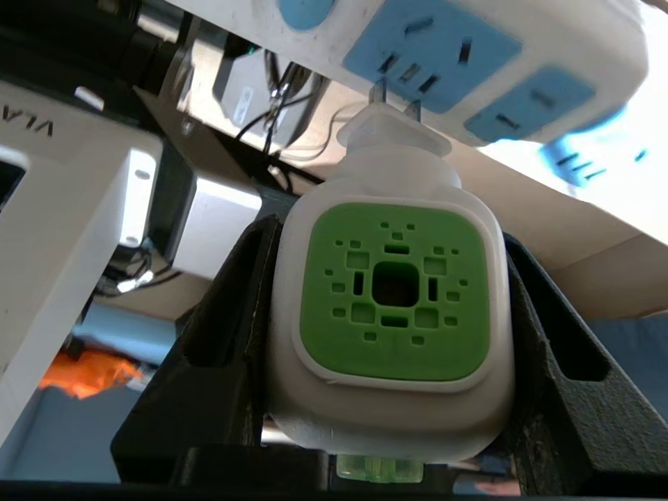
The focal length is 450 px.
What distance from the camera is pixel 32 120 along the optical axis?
0.291 meters

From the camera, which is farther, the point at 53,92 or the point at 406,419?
the point at 53,92

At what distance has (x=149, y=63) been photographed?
0.381 meters

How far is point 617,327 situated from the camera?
148.8 centimetres

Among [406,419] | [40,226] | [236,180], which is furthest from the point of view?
[236,180]

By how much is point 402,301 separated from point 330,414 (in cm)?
2.6

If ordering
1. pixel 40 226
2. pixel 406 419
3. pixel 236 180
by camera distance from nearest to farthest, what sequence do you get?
pixel 406 419, pixel 40 226, pixel 236 180

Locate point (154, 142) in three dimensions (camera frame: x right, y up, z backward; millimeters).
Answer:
(-130, 77, -327)

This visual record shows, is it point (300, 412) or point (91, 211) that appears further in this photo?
point (91, 211)

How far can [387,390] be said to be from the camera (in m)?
0.083

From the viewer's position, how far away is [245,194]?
1.135 ft

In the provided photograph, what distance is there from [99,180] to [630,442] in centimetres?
30.9

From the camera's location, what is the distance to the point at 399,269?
0.091 meters

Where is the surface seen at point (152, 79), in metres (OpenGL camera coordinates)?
(-0.152, 0.143, -0.380)

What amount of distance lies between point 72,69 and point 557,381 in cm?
36.3

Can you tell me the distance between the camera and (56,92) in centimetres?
30.3

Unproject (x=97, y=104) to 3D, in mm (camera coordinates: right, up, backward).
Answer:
(-163, 100, -311)

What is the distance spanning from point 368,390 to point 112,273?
0.445m

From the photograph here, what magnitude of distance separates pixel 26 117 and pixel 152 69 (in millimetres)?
120

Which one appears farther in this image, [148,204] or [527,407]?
[148,204]

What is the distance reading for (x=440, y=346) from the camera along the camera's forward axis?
0.084 meters

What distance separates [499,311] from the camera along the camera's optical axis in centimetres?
8.8

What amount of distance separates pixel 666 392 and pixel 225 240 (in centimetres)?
141.8
